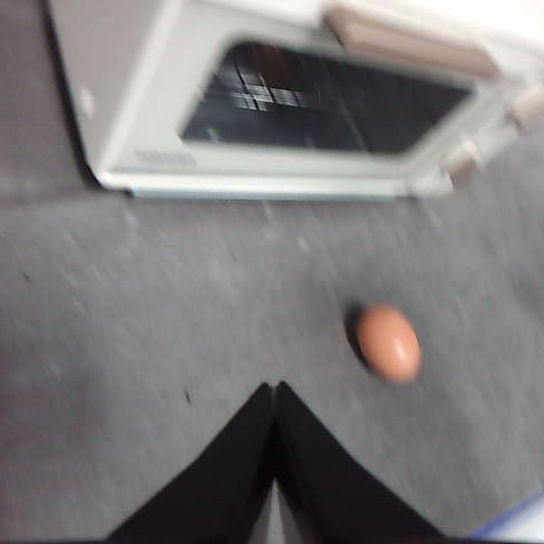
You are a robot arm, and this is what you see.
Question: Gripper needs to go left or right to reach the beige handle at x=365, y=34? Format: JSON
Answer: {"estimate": "right"}

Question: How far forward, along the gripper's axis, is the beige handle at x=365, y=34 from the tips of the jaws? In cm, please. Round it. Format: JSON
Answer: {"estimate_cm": 19}

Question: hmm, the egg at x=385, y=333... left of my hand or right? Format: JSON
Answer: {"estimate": "right"}

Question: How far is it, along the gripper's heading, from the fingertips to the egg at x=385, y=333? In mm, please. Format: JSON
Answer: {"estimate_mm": 245}

